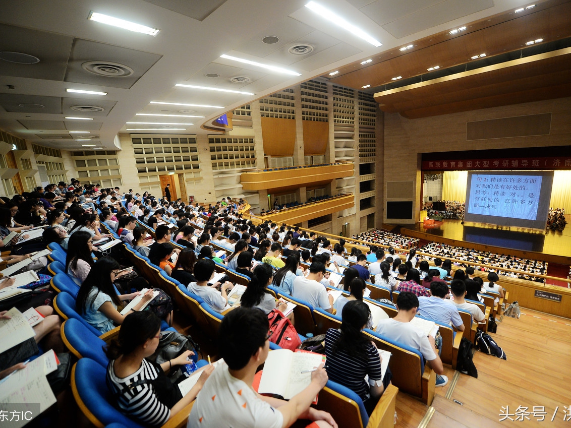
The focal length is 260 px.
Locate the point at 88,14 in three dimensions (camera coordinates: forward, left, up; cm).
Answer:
(259, 187, 191)

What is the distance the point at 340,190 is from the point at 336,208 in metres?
2.76

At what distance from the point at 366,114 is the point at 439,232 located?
36.2ft

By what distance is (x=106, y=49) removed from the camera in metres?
3.28

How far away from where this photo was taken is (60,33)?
2804 millimetres

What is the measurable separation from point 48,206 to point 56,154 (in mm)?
8696

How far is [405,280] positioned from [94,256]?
16.0 feet

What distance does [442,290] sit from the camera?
299 centimetres

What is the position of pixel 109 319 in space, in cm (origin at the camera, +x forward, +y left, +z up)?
(227, 147, -90)

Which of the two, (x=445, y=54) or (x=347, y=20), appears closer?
(x=347, y=20)

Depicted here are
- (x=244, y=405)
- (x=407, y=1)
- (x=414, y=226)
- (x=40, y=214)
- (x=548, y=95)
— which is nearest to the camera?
(x=244, y=405)

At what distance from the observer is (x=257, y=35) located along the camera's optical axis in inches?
151

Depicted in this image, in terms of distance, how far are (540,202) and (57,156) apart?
994 inches

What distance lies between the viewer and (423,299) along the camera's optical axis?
3.11 metres

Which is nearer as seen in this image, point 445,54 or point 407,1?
point 407,1

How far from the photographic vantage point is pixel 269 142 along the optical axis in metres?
16.9

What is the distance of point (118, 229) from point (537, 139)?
19.5 metres

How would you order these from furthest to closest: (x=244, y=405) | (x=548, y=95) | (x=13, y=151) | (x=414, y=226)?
(x=414, y=226) → (x=548, y=95) → (x=13, y=151) → (x=244, y=405)

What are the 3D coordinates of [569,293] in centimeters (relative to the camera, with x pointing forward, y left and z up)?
(531, -620, -174)

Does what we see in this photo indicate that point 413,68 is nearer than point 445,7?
No

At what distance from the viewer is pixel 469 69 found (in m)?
12.8

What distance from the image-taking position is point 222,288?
2.94m

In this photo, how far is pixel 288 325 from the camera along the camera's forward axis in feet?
6.95
